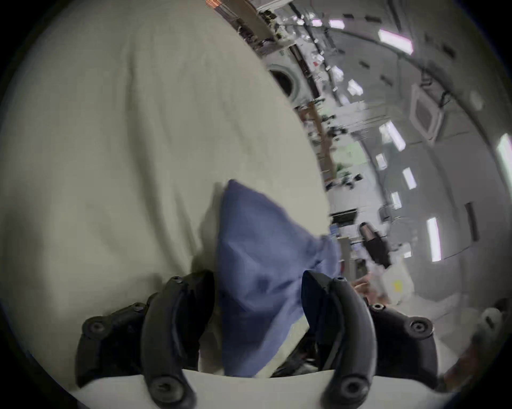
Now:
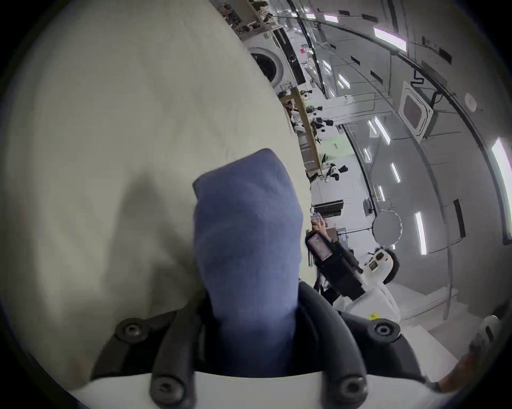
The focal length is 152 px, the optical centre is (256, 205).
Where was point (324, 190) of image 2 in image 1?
[340, 199]
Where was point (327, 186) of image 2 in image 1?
[342, 195]
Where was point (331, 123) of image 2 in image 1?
[345, 131]
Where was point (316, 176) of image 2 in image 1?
[331, 185]
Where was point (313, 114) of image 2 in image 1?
[327, 123]
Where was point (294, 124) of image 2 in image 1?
[309, 134]
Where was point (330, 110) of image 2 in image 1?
[343, 117]
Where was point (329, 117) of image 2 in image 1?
[343, 125]
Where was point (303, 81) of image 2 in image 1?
[318, 94]
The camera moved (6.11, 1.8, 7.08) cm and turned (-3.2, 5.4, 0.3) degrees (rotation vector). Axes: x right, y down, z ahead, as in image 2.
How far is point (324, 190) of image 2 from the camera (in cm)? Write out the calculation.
In image 1: (340, 199)
Lens distortion: too large to triangulate
Estimated depth ≈ 482.9 cm
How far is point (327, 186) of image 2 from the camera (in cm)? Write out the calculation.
In image 1: (342, 195)
Lens distortion: too large to triangulate
Estimated depth ≈ 479.4 cm
